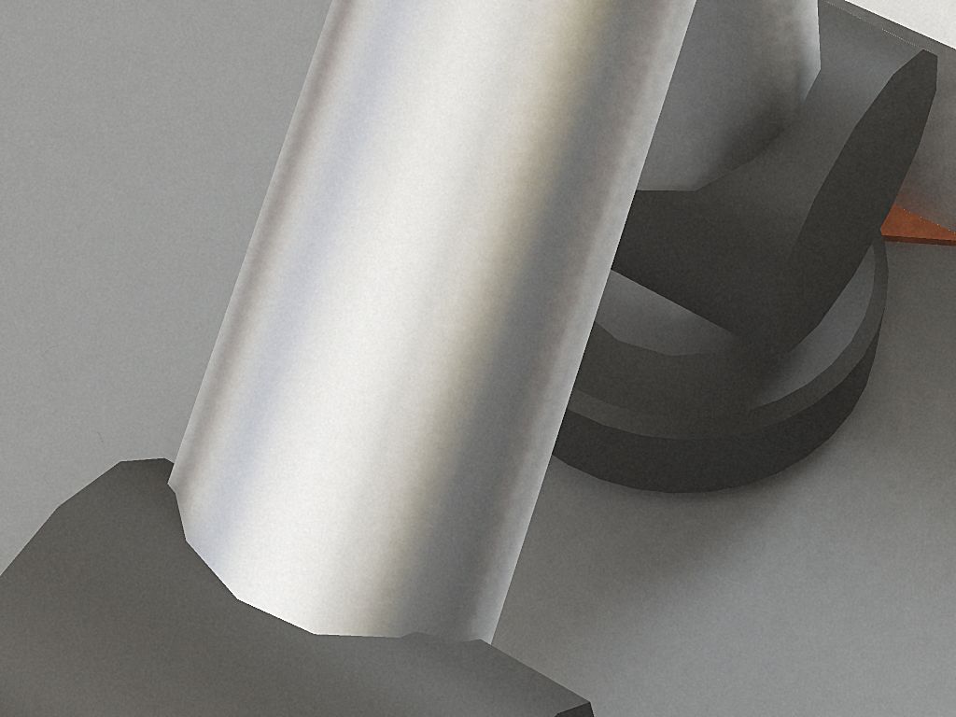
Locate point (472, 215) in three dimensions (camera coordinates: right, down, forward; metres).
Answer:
(-0.001, -0.025, 0.558)

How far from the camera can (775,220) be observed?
0.76 metres

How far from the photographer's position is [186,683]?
0.54 meters

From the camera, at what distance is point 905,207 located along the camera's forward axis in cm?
90.2

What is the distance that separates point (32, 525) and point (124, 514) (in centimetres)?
29.8

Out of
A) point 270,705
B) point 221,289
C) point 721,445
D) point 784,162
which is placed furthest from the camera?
point 221,289

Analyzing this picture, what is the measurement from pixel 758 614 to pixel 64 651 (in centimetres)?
32.9

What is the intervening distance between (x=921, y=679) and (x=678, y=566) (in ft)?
0.23

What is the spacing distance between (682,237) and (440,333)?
22.4 centimetres

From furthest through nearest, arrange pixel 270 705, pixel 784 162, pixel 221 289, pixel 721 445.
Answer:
pixel 221 289 → pixel 721 445 → pixel 784 162 → pixel 270 705

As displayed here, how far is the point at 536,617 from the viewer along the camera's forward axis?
83.5 centimetres

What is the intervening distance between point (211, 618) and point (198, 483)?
1.11 inches

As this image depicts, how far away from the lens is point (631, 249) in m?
0.78

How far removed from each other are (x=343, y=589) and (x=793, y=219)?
0.24 m

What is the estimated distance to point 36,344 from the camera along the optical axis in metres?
0.88

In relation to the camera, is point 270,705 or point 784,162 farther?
point 784,162

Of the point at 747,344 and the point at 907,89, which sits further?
the point at 747,344

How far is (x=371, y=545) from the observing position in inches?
21.56

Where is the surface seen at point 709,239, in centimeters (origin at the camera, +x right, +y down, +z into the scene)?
(5.5, -2.8, 76.6)

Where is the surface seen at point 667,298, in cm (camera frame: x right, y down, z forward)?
(4.7, -1.5, 79.6)

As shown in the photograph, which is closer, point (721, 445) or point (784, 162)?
point (784, 162)

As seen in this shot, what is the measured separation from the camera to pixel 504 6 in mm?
564

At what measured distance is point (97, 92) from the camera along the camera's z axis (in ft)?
3.04
